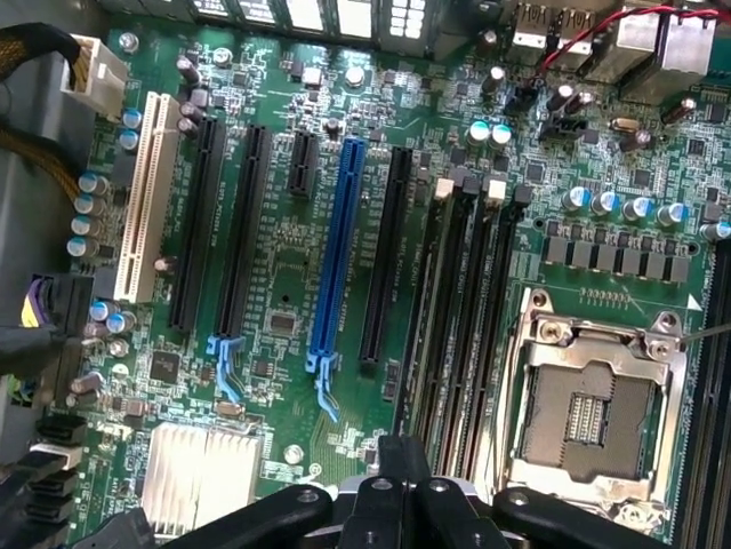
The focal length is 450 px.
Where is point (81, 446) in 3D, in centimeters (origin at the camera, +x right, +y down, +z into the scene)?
(-12.4, 7.3, 19.4)

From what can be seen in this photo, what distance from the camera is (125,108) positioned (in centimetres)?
19.5

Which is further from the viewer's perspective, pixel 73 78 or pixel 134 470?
pixel 134 470

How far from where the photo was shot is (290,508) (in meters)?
0.09

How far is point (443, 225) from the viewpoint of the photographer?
0.19m

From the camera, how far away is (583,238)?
0.19m

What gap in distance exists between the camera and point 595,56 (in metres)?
0.18

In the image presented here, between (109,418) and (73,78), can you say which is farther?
(109,418)

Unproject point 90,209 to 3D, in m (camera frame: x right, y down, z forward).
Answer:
(-0.115, -0.029, 0.187)

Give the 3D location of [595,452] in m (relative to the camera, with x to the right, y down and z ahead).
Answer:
(0.098, 0.073, 0.188)

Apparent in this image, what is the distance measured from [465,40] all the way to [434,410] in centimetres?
15.9

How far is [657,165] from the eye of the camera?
0.628ft

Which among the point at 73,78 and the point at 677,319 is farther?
the point at 677,319

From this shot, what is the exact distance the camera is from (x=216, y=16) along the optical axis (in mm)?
189

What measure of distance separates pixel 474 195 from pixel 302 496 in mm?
126

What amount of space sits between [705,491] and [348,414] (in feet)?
0.51

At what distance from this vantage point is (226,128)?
0.640ft

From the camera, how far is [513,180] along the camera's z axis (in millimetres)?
192

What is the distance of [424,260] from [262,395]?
9.1 cm

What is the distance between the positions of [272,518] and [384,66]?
0.583 ft

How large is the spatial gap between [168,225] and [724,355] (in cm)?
24.4
